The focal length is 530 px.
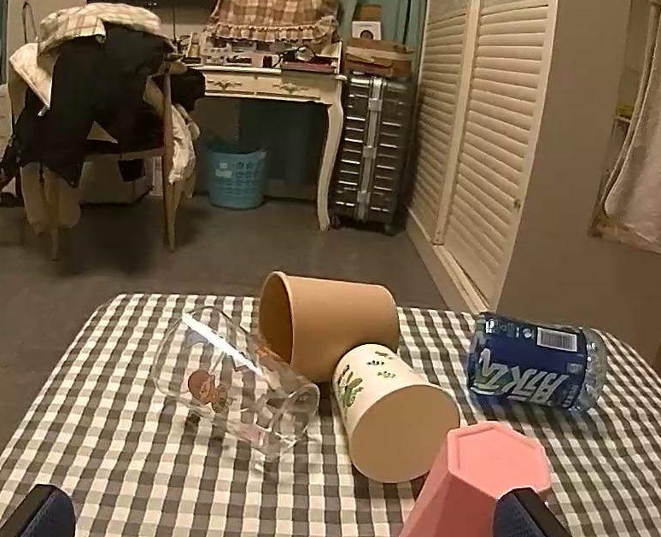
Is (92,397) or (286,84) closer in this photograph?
(92,397)

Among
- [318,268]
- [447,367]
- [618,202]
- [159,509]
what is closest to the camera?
[159,509]

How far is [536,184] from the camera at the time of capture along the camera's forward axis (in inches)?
46.56

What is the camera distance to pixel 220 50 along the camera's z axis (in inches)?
88.02

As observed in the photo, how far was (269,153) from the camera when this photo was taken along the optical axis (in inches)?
102.25

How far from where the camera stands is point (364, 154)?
2261mm

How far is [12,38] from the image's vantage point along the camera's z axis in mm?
2387

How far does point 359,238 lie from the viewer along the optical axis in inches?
91.78

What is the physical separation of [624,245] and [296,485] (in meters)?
1.253

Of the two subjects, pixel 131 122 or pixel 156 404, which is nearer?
pixel 156 404

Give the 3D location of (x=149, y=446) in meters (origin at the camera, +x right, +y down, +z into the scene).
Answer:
(-0.116, 0.114, 0.311)

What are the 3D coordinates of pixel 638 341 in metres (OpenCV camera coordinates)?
(0.919, 0.185, 1.360)

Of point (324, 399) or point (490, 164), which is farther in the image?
point (490, 164)

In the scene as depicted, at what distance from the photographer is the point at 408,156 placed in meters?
2.609

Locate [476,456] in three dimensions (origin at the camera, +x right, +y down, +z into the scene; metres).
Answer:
(0.063, 0.077, 0.205)

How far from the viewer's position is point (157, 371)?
35.6 cm

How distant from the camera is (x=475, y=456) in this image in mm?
205

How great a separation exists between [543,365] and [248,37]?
2.252 meters

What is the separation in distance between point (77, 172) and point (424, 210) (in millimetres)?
1413

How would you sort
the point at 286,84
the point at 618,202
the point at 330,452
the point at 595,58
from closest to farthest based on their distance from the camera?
the point at 330,452, the point at 595,58, the point at 618,202, the point at 286,84

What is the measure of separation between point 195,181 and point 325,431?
2446mm

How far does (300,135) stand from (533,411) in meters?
2.297

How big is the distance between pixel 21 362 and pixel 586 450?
1289mm
